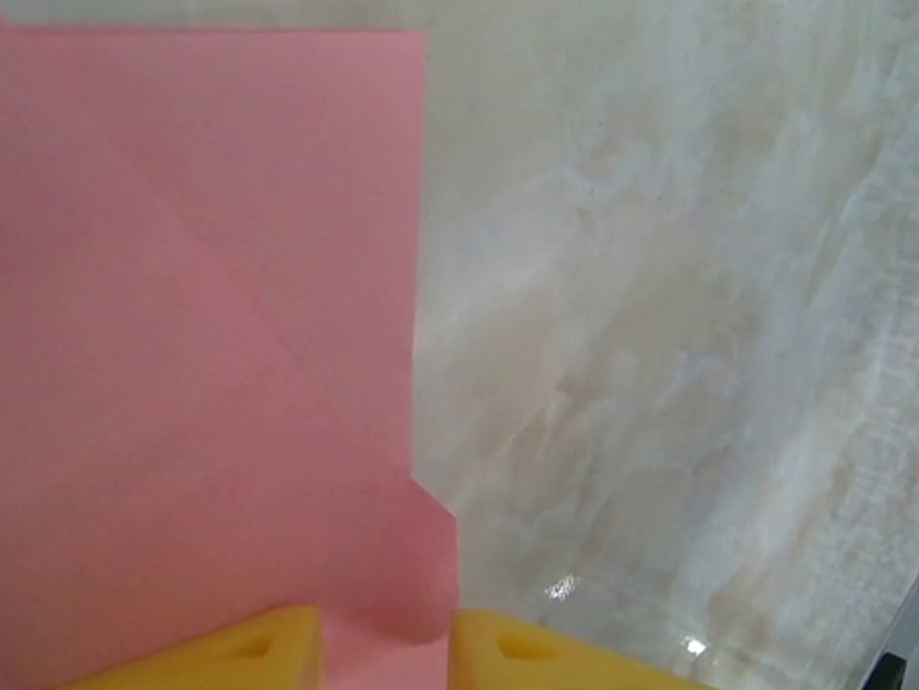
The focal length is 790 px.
How far across, left or right, is the pink paper seen at (x=279, y=138) from the jaws, in millimeters? Just the number. Count right as positive.

-10

Forward distance along the gripper's axis, fingertips to the pink paper seen at (x=279, y=138), in millimeters? Just the number.

6

